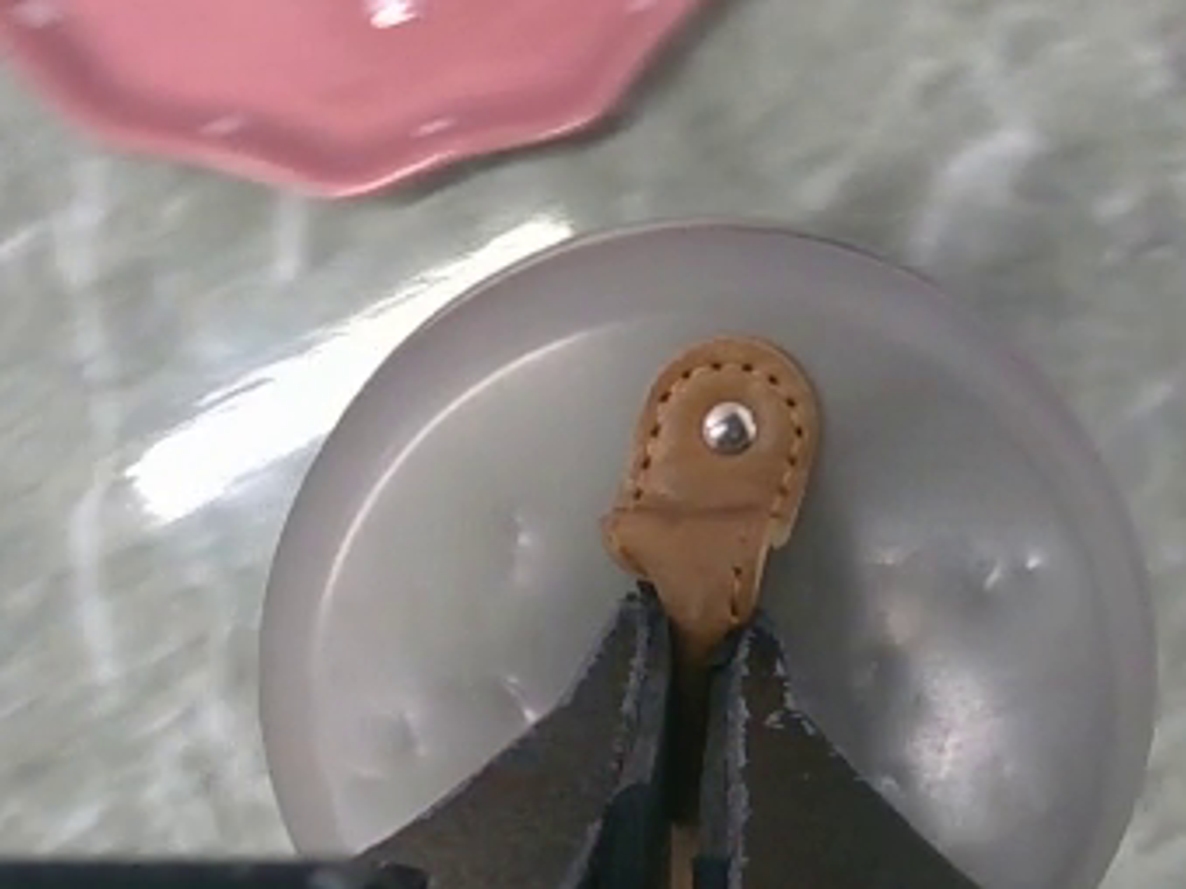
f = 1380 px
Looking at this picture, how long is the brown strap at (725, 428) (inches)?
Based on the photo, the length of the brown strap at (725, 428) is estimated at 1.2 inches.
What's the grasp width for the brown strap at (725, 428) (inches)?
The estimated width of the brown strap at (725, 428) is 0.7 inches.
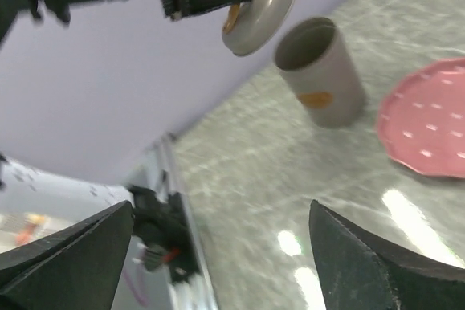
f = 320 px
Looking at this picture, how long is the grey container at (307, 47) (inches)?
Based on the photo, the length of the grey container at (307, 47) is estimated at 7.3 inches.
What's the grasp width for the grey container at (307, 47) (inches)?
The estimated width of the grey container at (307, 47) is 3.8 inches.
